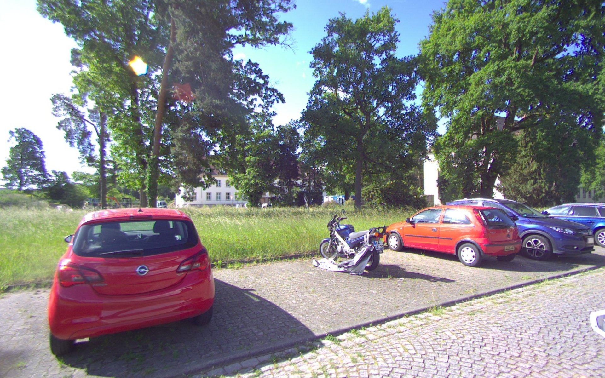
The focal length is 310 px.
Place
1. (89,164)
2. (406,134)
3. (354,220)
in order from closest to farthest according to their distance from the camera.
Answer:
(354,220), (406,134), (89,164)

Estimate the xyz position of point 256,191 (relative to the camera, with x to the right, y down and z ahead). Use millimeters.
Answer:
(-8201, -14, 53025)

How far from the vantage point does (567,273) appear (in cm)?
697

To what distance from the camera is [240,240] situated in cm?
859

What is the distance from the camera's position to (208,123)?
72.5 feet

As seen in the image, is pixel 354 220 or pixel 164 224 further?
pixel 354 220

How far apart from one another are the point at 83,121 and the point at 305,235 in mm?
41607

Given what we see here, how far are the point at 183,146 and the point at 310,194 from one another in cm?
3061

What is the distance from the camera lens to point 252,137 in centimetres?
5252

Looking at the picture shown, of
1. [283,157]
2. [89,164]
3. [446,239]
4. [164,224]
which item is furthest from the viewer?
[283,157]

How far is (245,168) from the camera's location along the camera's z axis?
4993cm

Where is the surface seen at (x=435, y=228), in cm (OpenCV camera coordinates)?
(347, 94, 824)

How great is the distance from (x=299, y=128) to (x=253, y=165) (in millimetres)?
25504

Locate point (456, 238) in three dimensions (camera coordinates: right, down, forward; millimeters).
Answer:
(3791, 1130, 7759)

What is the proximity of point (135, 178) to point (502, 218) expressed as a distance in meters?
26.4

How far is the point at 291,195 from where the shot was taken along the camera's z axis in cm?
5157

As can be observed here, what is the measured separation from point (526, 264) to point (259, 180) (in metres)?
43.4

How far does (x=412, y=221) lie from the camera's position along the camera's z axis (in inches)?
363

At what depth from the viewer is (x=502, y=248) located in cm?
735

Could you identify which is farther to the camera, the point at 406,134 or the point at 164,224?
the point at 406,134

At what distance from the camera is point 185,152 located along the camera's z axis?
68.4ft

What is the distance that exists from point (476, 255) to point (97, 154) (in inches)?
1813
